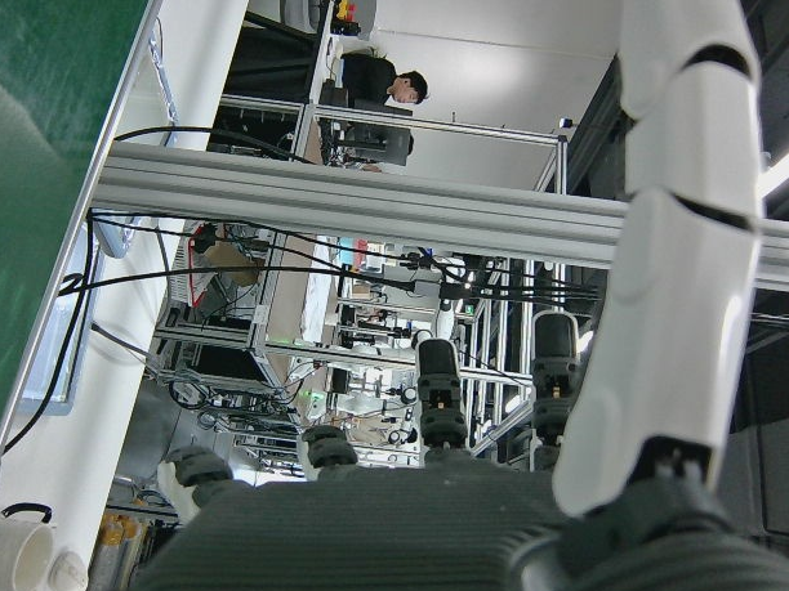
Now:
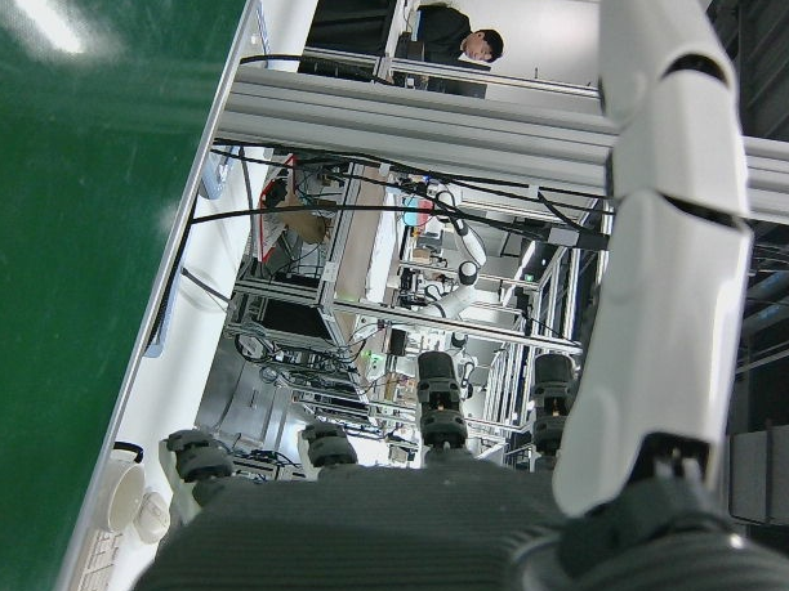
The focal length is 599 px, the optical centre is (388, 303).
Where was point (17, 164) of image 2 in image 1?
out of view
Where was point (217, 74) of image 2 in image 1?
[80, 164]
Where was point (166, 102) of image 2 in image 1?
[22, 199]
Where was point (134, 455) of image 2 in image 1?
[42, 515]
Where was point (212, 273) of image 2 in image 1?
[127, 326]
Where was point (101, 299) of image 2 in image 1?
out of view
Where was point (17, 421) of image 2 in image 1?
out of view
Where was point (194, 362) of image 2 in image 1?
[110, 416]
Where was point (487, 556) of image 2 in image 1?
on the gripper
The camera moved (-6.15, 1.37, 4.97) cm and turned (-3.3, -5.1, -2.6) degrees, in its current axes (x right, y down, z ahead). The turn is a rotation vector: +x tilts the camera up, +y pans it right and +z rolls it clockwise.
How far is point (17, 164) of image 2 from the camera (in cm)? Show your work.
Match in image 1: out of view, so can't triangulate
Depth ≈ 19.9 cm
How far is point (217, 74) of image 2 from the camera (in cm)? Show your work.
Match in image 1: (80, 164)
Lens distortion: small
Without the rotation = (80, 164) rotated by (3.3, 5.1, 2.6) degrees = (148, 121)
Disparity in x = 148 - 217 = -69 px
Pixels from centre = 148 - 388 = -240 px
Depth = (focal length * move right - pixels from centre * move ahead) / disparity = (599 * (-6.15) - (-240) * 4.97) / (-69) = (-3683.85 - (-1192.8)) / (-69) = -2491.05 / (-69) = 36.1 cm
